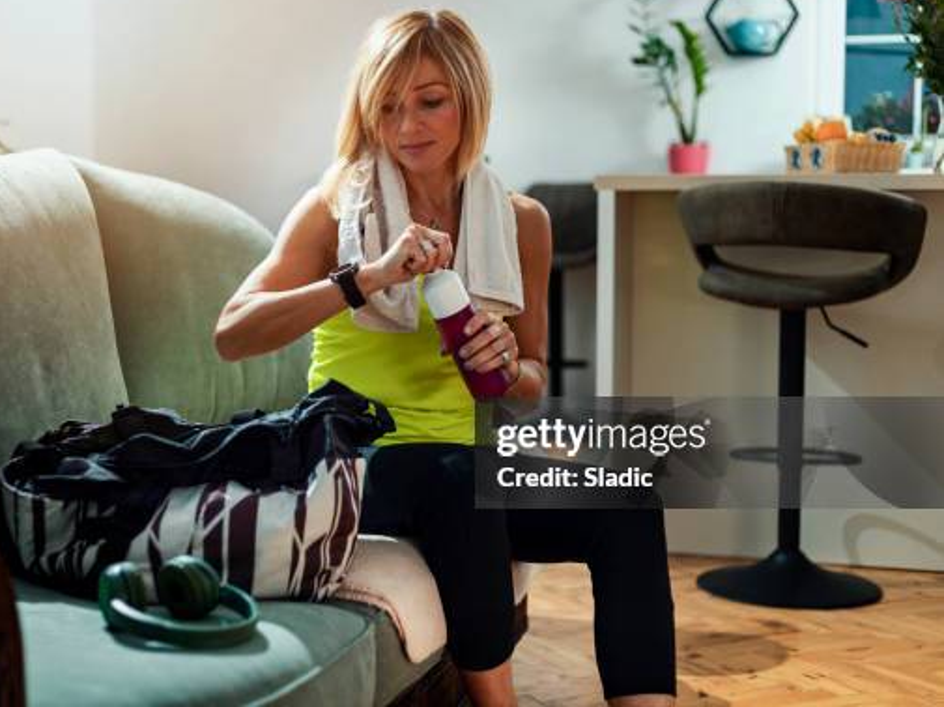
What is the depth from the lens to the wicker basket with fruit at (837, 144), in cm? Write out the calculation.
Opposite edges: (784, 147), (904, 147)
Real size across the line of sight: about 27.7 cm
Apparent size = 904 - 784 = 120 px
Focal length: about 1500 px
Depth = focal length * real size / apparent size = 1500 * 27.7 / 120 = 346.2 cm
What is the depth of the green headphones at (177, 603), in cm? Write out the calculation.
Opposite edges: (99, 604), (256, 604)
Real size across the line of sight: about 15.3 cm
Apparent size = 256 - 99 = 157 px
Depth = focal length * real size / apparent size = 1500 * 15.3 / 157 = 146.2 cm
